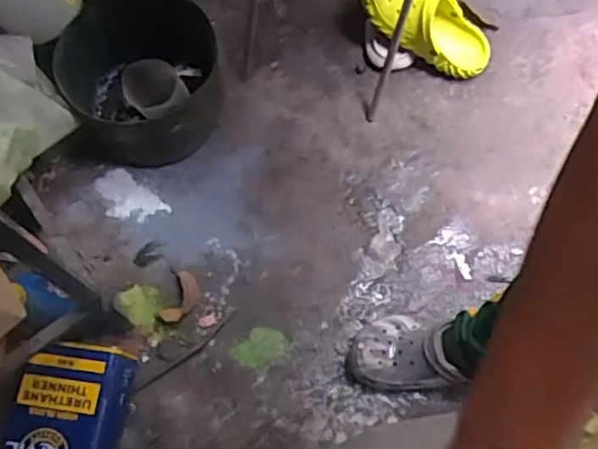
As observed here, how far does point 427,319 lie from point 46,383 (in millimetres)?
651

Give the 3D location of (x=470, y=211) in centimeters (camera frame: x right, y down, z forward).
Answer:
(33.1, -2.4, 126.3)

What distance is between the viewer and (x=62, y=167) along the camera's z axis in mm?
1279

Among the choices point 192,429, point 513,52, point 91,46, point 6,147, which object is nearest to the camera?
point 6,147

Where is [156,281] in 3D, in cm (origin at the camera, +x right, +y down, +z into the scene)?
(-26.3, 10.6, 120.7)

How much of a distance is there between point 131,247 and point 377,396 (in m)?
0.53

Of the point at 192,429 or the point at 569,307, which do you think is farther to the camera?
the point at 192,429

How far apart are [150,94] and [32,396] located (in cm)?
54.1

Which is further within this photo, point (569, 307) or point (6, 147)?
point (6, 147)

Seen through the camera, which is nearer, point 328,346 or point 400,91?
point 328,346

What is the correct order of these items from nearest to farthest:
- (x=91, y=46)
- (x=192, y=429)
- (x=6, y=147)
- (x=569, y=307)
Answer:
(x=569, y=307), (x=6, y=147), (x=192, y=429), (x=91, y=46)

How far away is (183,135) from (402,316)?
508 mm

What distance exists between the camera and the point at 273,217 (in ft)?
4.17

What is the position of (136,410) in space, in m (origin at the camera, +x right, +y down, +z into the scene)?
(-0.279, 0.318, 1.120)

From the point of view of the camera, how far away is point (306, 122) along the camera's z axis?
4.354ft

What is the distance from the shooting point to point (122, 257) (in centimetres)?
121.4

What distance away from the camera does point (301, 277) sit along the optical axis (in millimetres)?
1214

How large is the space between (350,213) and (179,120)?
371 mm

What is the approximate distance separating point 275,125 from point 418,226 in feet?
1.15

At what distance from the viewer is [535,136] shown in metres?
1.29

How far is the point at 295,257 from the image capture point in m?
1.23

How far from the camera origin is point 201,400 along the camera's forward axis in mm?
1136

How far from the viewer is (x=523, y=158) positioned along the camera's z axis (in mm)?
1281
